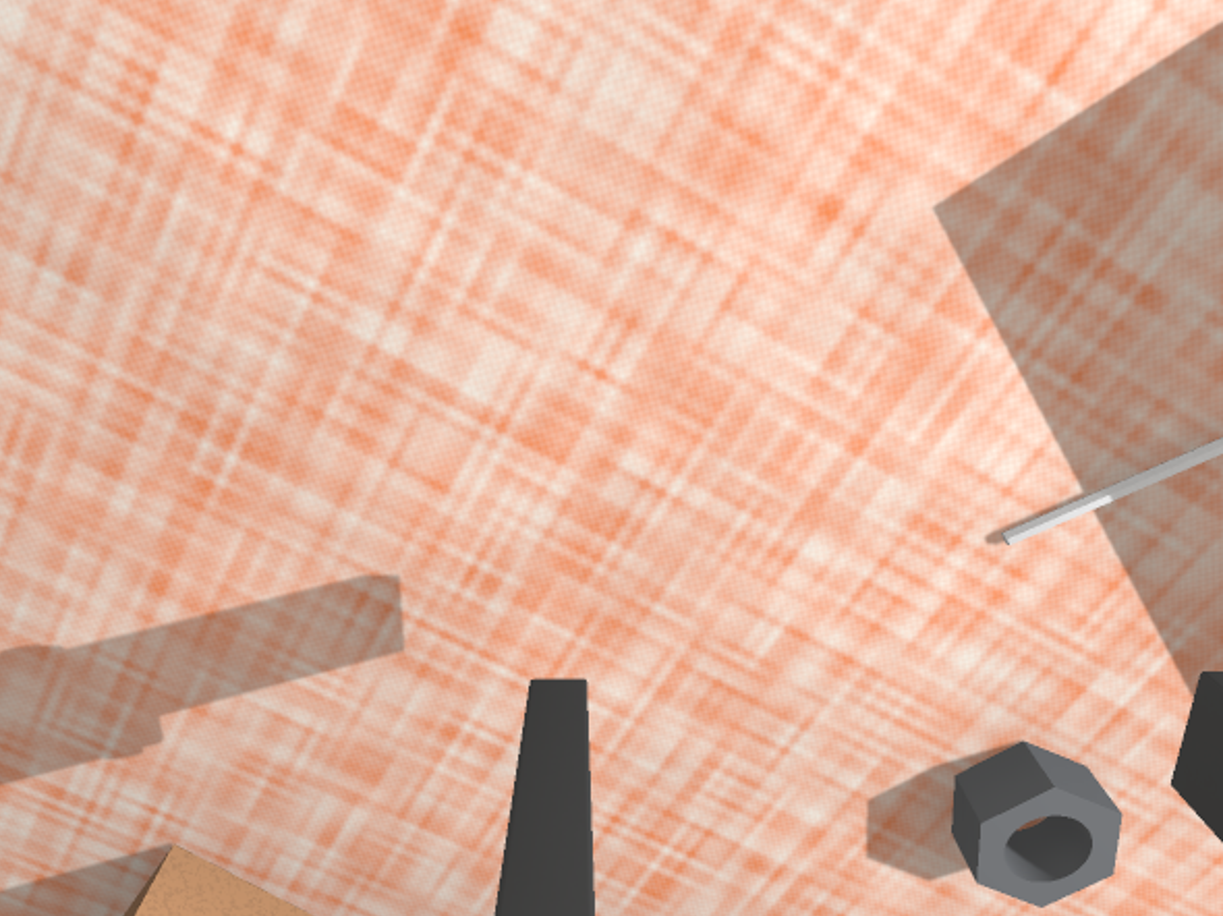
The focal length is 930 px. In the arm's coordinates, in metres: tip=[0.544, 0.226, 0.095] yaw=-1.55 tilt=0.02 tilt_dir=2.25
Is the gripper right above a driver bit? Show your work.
Driver bit: pixel (1114, 492)
Going straight down, the gripper lands at: (760, 468)
Error right in the image ≈ 0.076 m
Error up in the image ≈ -0.006 m
Image right, in the arm's axes = (cos(yaw), sin(yaw)) = (cos(-1.55), sin(-1.55)) = (0.021, -1.000)
Image up, in the arm's axes = (-sin(yaw), cos(yaw)) = (1.000, 0.021)
Move = error right × image right + error up × image up = 0.076 × (0.021, -1.000) + (-0.006) × (1.000, 0.021) = (-0.004, -0.076) m
Goal = tip + move = (0.544, 0.226) + (-0.004, -0.076) = (0.540, 0.150) m
Distance to move = √((-0.004)² + (-0.076)²) = 0.076 m
Lined up (within 0.02 m)? 0.076 ≥ 0.02, so no
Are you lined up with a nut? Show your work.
Nut: pixel (1045, 844)
Going straight down, the gripper lands at: (760, 468)
Error right in the image ≈ 0.076 m
Error up in the image ≈ -0.100 m
Image right, in the arm's axes = (cos(yaw), sin(yaw)) = (cos(-1.55), sin(-1.55)) = (0.021, -1.000)
Image up, in the arm's axes = (-sin(yaw), cos(yaw)) = (1.000, 0.021)
Move = error right × image right + error up × image up = 0.076 × (0.021, -1.000) + (-0.100) × (1.000, 0.021) = (-0.098, -0.078) m
Goal = tip + move = (0.544, 0.226) + (-0.098, -0.078) = (0.446, 0.148) m
Distance to move = √((-0.098)² + (-0.078)²) = 0.125 m
Lined up (within 0.02 m)? 0.125 ≥ 0.02, so no
